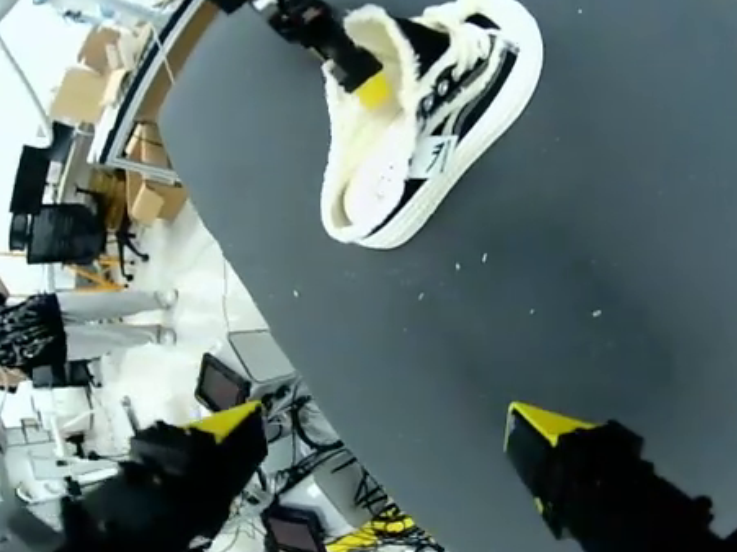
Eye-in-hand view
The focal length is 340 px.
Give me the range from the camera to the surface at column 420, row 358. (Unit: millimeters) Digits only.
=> 277
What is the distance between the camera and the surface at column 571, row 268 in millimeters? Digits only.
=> 219
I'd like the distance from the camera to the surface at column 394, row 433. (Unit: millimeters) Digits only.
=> 285
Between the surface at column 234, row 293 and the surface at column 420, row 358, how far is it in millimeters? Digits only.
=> 1448
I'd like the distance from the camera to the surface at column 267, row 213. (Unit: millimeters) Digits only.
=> 381
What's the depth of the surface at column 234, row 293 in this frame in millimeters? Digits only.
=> 1553
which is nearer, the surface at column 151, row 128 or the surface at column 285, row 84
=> surface at column 285, row 84
